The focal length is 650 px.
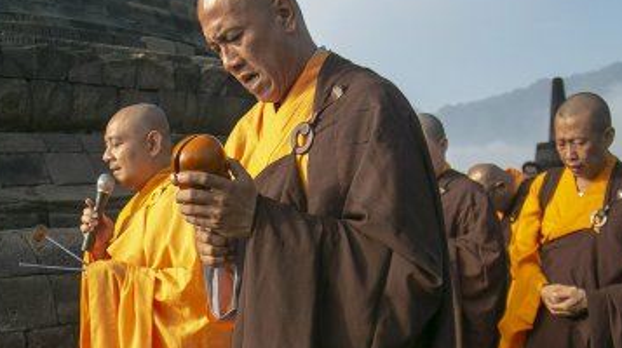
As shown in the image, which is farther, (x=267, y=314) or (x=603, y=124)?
(x=603, y=124)

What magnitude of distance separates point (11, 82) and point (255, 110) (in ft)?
12.7

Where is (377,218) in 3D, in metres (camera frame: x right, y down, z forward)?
(0.16, 0.11, 1.67)

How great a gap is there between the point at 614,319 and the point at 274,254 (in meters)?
2.47

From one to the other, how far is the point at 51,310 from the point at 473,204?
2.91m

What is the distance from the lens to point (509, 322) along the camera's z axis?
3934 millimetres

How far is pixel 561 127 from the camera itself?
383 cm

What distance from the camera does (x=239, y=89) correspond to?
6.80 meters

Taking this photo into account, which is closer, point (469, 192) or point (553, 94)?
point (469, 192)

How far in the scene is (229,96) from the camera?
6663 millimetres

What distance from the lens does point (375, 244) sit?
5.57 ft

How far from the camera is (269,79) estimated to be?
79.8 inches

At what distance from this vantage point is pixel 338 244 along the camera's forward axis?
169 cm

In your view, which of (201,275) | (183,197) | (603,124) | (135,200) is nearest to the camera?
(183,197)

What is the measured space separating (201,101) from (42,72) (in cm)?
158

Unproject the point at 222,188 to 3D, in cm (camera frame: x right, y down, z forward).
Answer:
(-22, 4, 157)

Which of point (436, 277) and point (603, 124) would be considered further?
point (603, 124)

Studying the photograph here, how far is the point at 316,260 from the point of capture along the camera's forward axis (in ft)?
5.46

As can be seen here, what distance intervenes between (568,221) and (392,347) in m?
2.51

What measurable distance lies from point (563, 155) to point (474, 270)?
967 millimetres

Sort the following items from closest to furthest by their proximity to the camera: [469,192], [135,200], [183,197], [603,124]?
[183,197] → [135,200] → [603,124] → [469,192]

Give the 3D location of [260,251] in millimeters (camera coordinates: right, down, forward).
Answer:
(-132, 201, 1664)

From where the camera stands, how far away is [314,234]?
1679 millimetres
